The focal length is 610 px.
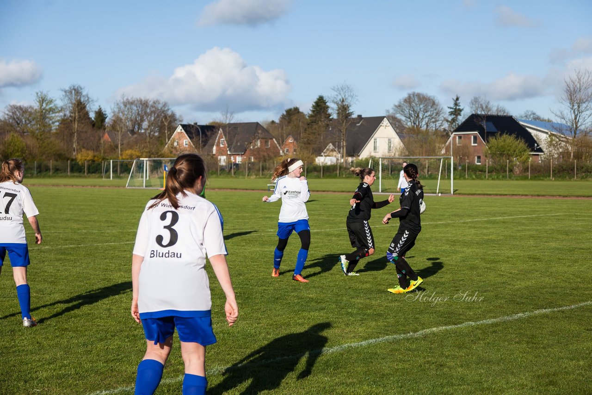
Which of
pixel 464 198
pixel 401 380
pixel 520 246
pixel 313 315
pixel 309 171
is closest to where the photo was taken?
pixel 401 380

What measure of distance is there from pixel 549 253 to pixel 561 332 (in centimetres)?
643

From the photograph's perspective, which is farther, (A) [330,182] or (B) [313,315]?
(A) [330,182]

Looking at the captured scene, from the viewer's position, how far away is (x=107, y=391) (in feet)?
16.0

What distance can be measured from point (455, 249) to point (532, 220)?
25.2 feet

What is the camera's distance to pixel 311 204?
27719 mm

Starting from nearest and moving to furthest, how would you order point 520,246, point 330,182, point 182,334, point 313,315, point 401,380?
point 182,334 < point 401,380 < point 313,315 < point 520,246 < point 330,182

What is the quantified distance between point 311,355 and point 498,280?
16.0 ft

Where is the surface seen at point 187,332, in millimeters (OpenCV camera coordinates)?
(-664, 828, 3709)

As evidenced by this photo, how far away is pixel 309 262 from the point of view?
11695 millimetres

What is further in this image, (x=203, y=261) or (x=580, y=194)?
(x=580, y=194)

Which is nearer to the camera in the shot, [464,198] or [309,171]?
[464,198]

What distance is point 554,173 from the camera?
5841 cm

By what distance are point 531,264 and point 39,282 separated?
8536 millimetres

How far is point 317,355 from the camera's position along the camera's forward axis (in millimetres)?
5816

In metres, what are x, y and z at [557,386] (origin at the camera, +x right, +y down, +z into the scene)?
(2.15, 1.55, 4.98)

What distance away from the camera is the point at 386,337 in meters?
6.41

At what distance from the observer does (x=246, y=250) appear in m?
13.1

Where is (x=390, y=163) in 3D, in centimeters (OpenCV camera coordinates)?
(729, -263, 4697)

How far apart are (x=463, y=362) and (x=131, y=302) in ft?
15.0

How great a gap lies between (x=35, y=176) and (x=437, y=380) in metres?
73.0

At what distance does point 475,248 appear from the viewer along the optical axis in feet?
44.0

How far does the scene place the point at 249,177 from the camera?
2682 inches
